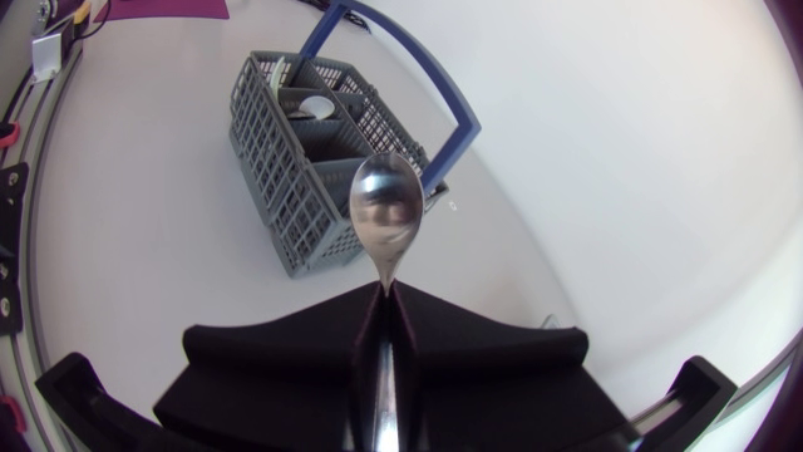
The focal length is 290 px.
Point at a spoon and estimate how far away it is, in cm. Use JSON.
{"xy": [385, 199], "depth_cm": 10.4}
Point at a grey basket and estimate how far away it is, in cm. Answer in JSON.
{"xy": [291, 192], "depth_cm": 21.9}
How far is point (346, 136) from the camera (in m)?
0.272
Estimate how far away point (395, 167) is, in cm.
10.5
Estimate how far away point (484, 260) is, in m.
0.483
